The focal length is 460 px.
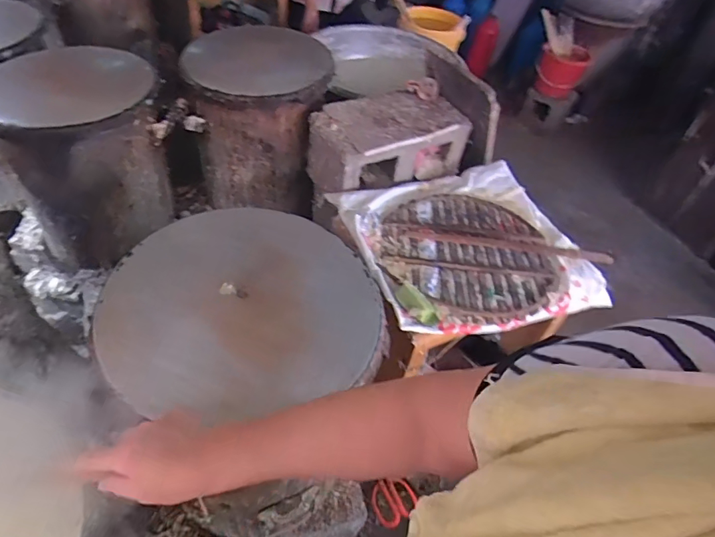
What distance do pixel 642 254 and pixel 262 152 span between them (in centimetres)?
164.9

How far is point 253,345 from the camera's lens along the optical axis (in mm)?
579

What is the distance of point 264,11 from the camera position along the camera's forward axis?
2144 mm

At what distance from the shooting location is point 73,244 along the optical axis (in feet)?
3.800

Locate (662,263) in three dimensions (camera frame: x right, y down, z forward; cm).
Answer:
(124.5, -2.4, 196.8)

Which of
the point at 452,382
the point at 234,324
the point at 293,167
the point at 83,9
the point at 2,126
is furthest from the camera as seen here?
the point at 83,9

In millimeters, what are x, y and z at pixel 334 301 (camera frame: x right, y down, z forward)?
(-34, 46, 656)

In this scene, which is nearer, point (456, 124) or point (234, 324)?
point (234, 324)

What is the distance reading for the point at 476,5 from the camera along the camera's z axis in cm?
244.8

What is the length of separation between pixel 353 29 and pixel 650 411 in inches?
68.50

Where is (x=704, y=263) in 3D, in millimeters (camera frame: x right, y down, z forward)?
(1423, -27, 1982)

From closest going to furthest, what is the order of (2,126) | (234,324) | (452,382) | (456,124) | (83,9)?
(452,382)
(234,324)
(2,126)
(456,124)
(83,9)

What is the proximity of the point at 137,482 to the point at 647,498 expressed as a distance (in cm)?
38.9

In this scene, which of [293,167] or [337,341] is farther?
[293,167]

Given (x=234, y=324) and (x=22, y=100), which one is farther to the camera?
(x=22, y=100)

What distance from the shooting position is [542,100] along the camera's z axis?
2454 mm

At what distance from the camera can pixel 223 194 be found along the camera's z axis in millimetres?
1302

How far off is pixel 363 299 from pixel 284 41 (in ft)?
2.820

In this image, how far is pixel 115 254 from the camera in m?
1.229

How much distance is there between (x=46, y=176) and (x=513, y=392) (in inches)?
43.67

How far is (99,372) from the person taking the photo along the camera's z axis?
0.542m

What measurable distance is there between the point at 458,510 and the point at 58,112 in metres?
1.123

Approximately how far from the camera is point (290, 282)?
0.654 metres
